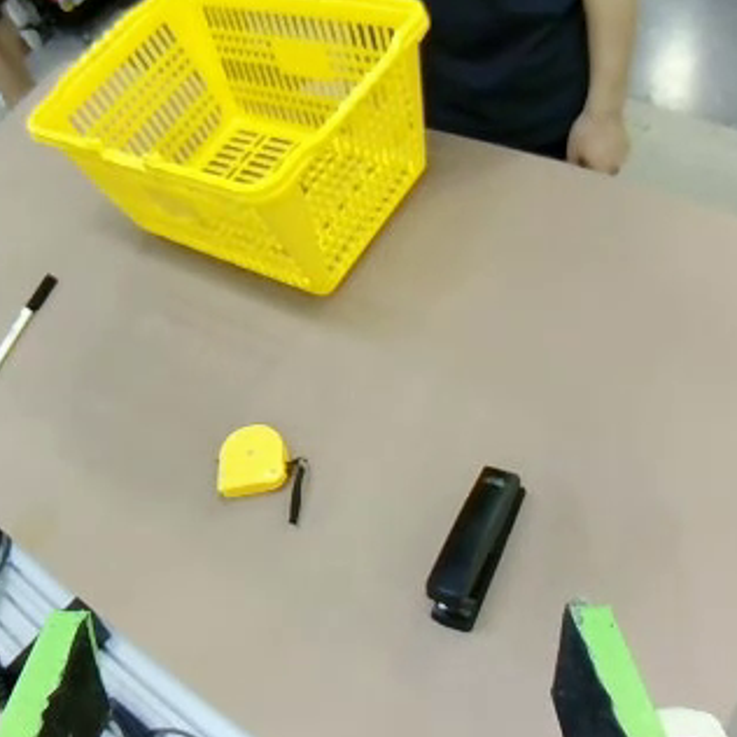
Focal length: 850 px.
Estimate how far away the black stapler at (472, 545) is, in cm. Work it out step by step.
Physical span ~ 11.9 cm
Endpoints: (442, 624), (502, 472)
Span in the image = sqrt((502 - 442)**2 + (624 - 472)**2) = 163 px
Depth = focal length * physical span / span in the image = 850 * 11.9 / 163 = 62.1 cm
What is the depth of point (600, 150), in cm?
99.4
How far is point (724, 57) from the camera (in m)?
2.09
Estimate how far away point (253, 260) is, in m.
0.81
